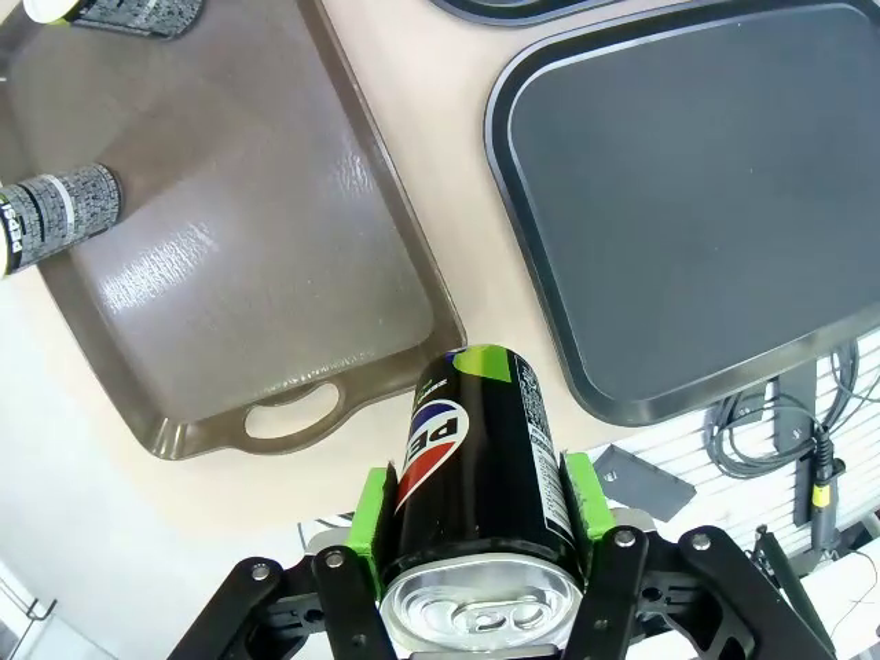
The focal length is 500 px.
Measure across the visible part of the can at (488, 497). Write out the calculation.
Real span ≈ 4.4 cm
Endpoints: (397, 499), (562, 496)
Span in pixels = √((562 − 397)² + (499 − 496)²) = 165 px
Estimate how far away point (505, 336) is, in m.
0.326
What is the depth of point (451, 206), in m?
0.292
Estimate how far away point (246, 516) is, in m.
0.417
